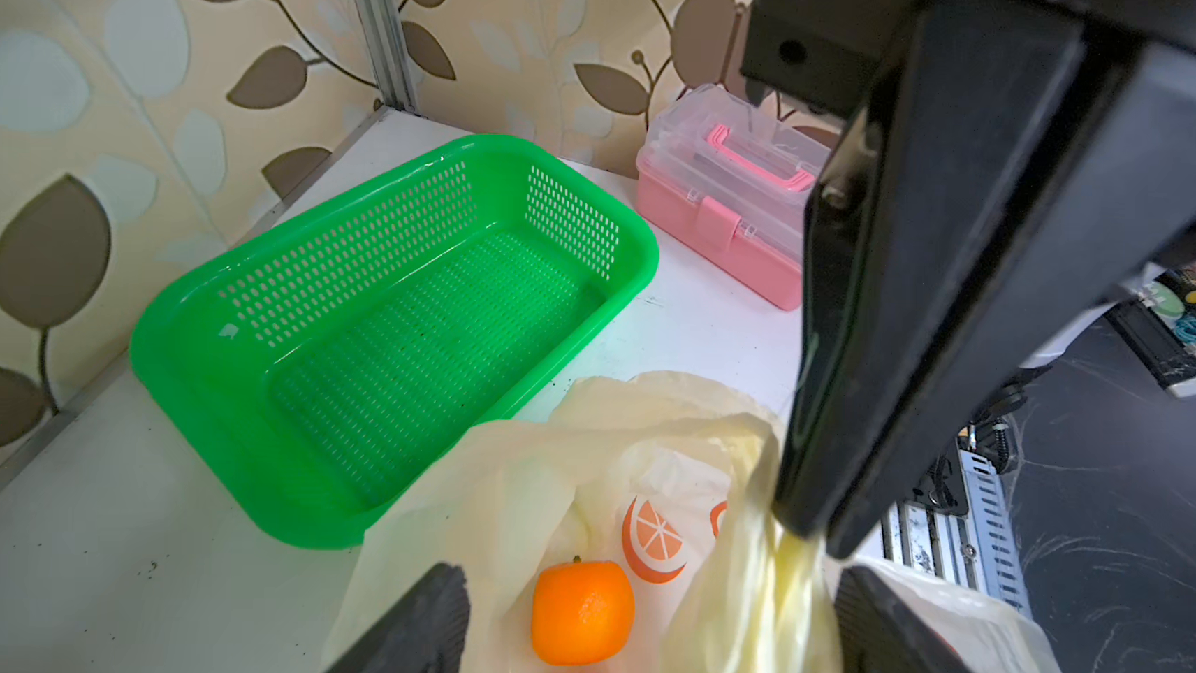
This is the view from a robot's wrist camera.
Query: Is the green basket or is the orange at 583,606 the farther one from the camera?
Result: The green basket.
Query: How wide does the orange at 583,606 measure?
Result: 0.071 m.
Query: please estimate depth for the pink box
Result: 0.527 m.
